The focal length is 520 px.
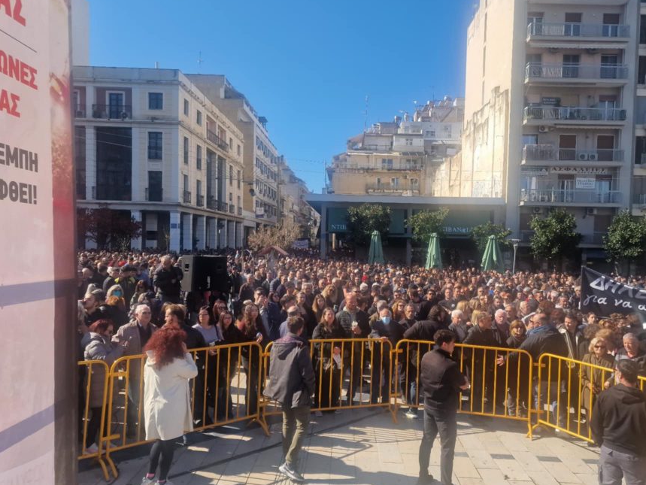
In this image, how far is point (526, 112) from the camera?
34489 mm

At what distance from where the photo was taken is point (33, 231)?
152 cm

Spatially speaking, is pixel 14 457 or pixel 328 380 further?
pixel 328 380

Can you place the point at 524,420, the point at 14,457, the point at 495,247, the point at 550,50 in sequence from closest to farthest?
the point at 14,457, the point at 524,420, the point at 495,247, the point at 550,50

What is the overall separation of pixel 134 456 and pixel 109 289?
4527 millimetres

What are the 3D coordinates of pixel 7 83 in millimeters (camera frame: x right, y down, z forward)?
(-823, -416, 1412)

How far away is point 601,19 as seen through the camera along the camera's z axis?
3430 cm

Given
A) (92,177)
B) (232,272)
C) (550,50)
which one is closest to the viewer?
(232,272)

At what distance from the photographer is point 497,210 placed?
35.9 meters

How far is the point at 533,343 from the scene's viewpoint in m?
6.81

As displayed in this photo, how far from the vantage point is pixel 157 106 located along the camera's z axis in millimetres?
40842

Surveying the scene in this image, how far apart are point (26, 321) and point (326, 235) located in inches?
1436

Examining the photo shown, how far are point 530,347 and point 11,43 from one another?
22.2 ft

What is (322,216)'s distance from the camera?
37498mm

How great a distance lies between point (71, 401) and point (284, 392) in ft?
11.6

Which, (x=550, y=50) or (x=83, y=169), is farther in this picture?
(x=83, y=169)

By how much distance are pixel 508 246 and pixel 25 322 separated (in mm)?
34882

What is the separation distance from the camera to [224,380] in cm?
684

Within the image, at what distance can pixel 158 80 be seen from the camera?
133ft

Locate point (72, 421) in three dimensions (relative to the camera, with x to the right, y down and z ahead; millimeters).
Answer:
(-837, 600, 1771)

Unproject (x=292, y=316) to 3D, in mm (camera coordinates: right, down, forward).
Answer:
(-304, 753, 5316)

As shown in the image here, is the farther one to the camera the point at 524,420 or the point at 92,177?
the point at 92,177

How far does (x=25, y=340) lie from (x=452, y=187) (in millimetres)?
49798
